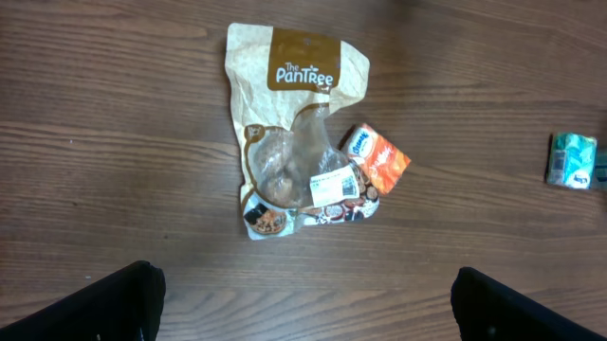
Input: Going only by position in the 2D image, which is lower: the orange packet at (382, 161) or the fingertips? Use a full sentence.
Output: The fingertips are lower in the 2D image.
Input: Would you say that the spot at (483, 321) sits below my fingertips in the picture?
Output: Yes.
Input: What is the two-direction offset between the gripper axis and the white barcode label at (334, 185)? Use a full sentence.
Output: In the gripper's frame, pointing the fingers straight at the white barcode label at (334, 185) calls for a shift of 30 mm to the right and 76 mm down.
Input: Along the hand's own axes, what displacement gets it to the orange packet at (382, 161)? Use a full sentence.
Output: The TCP reaches the orange packet at (382, 161) after a tool-frame translation of 89 mm to the right, 72 mm down and 249 mm forward.
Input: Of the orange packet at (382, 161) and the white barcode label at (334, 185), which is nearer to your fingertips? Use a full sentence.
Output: Comparing distances from the fingertips to the orange packet at (382, 161) and to the white barcode label at (334, 185), the shorter one belongs to the white barcode label.
